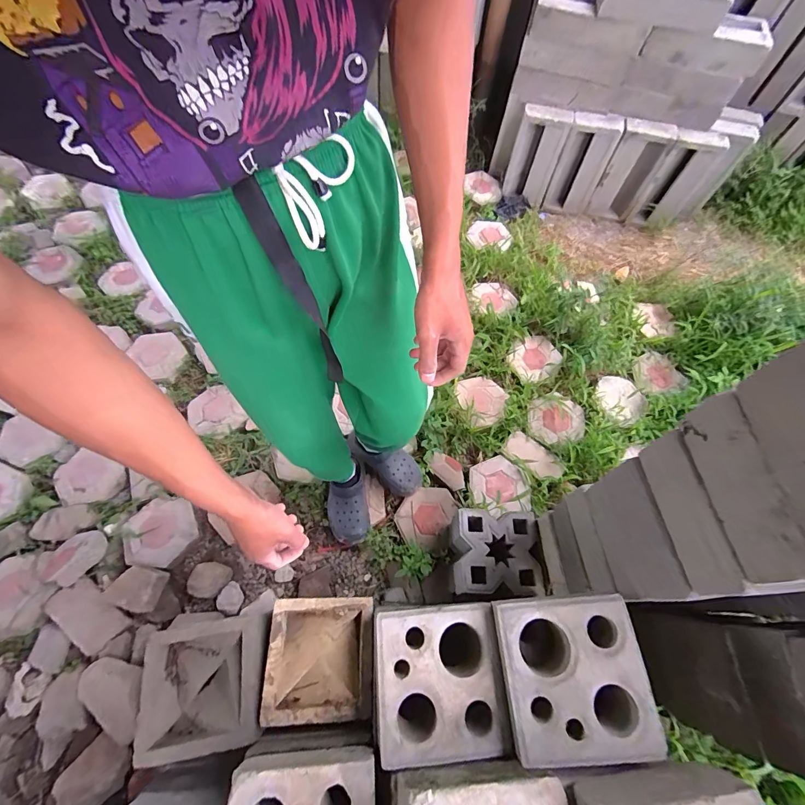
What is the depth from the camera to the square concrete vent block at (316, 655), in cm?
72.9
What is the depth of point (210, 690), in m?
0.655
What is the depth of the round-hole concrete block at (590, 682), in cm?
58.9
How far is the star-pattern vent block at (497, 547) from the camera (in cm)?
96.6
